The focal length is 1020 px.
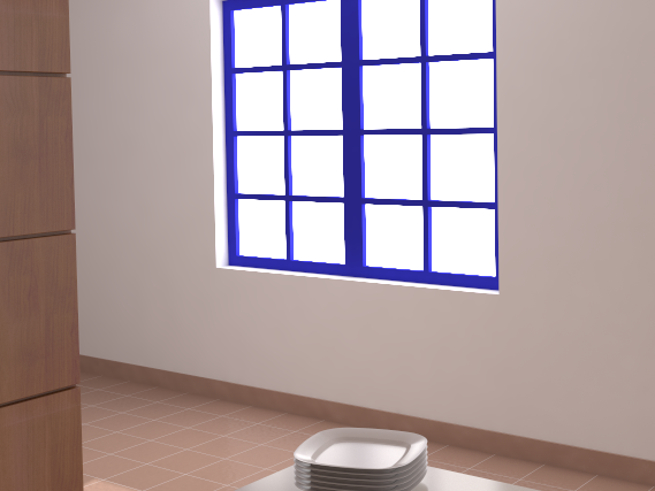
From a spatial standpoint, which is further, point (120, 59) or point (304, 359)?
point (120, 59)

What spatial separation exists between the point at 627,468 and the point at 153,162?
3.03 metres

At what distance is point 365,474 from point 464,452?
2.90 m

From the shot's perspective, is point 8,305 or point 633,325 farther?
point 633,325

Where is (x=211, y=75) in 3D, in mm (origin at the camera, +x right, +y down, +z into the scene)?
(-617, -906, 5402)

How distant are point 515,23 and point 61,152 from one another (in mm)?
2330

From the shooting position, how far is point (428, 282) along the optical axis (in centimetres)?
480

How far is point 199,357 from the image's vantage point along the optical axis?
567cm

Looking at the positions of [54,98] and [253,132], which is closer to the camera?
[54,98]

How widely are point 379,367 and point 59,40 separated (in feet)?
8.99

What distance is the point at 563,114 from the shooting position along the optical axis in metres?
4.18

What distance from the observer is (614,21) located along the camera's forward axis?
3997 mm

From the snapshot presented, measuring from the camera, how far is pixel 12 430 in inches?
100

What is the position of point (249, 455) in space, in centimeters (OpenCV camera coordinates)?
(-34, 93, 462)

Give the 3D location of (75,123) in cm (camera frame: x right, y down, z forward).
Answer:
(-151, -73, 613)

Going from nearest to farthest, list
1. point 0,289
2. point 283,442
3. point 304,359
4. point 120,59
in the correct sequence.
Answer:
point 0,289, point 283,442, point 304,359, point 120,59

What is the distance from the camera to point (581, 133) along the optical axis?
413 cm

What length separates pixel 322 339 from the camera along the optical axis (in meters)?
5.11

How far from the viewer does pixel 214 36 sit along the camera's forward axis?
540 cm

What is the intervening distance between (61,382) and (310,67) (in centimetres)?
281

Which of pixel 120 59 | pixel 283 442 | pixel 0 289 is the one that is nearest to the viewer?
pixel 0 289

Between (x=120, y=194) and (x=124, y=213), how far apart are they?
11 cm

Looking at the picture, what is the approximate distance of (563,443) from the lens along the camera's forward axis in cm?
435
